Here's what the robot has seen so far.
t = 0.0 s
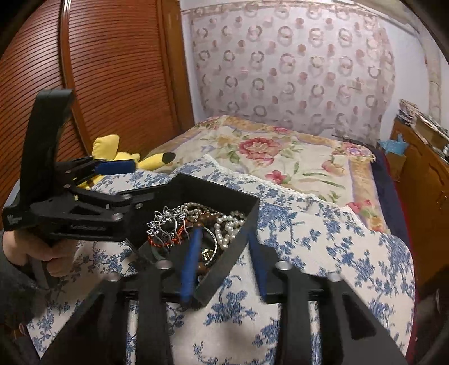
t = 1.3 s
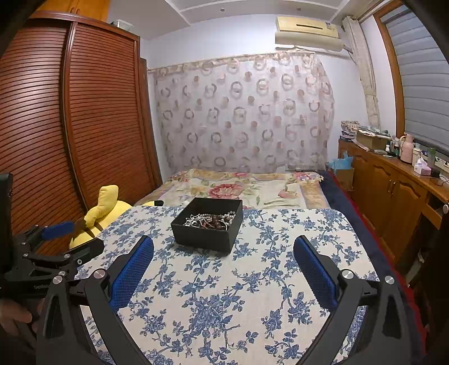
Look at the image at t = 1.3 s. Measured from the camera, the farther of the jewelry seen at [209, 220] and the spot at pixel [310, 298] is the jewelry seen at [209, 220].
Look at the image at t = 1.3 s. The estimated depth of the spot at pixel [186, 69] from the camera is 1.832 meters.
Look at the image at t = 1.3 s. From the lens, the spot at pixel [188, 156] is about 2.326 meters away.
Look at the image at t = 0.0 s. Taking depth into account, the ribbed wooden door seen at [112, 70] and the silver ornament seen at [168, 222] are 0.947 meters apart.
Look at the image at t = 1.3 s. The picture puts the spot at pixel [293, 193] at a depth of 1.127 meters.
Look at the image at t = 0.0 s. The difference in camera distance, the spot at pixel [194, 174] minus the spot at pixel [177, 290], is 0.641 meters.
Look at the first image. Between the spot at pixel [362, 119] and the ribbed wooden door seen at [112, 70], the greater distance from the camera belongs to the spot at pixel [362, 119].
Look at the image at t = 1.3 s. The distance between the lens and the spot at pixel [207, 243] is 0.339 meters.
